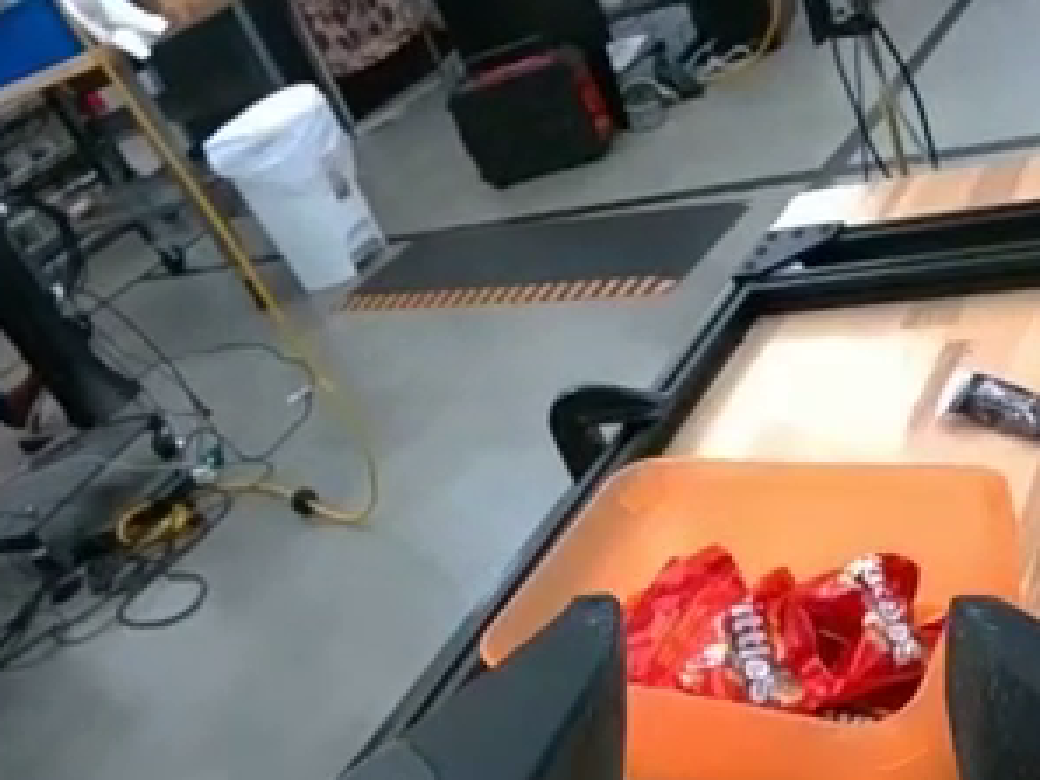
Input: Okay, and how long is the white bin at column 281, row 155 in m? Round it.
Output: 0.6m
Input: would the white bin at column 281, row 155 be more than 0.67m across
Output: no
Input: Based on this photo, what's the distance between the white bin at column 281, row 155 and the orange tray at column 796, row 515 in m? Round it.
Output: 3.8m
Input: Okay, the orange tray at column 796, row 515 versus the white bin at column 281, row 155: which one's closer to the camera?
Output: the orange tray
